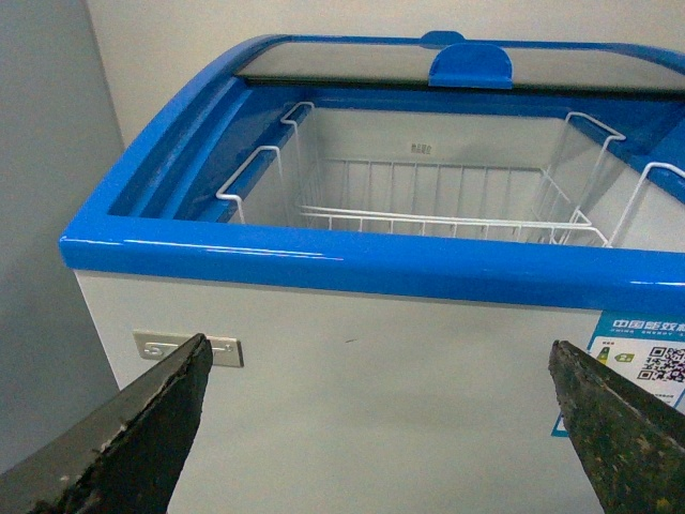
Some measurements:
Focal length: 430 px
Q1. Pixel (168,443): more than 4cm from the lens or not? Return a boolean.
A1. true

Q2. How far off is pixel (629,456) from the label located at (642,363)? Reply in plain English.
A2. Just about 20.6cm.

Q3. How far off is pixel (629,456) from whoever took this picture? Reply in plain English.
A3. Roughly 7.6cm.

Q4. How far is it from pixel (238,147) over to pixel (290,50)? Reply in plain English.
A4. I'd say 22.2cm.

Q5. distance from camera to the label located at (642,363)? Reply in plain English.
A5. 24.2cm.

